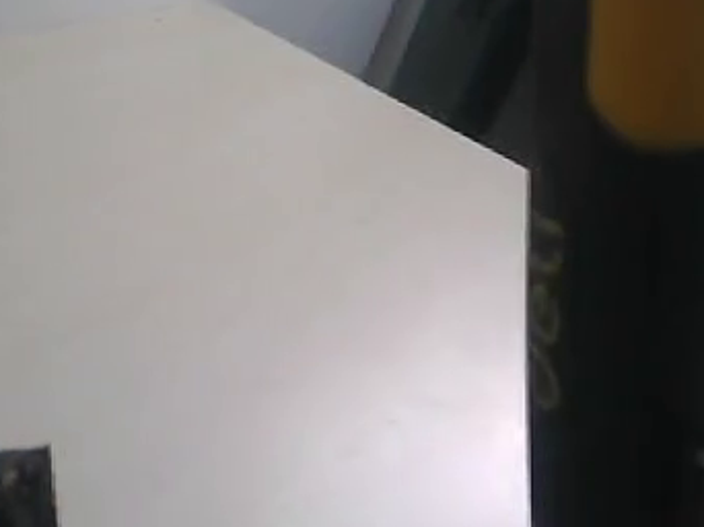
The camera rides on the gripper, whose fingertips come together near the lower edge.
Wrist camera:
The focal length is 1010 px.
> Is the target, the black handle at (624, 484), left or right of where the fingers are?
Right, no doubt.
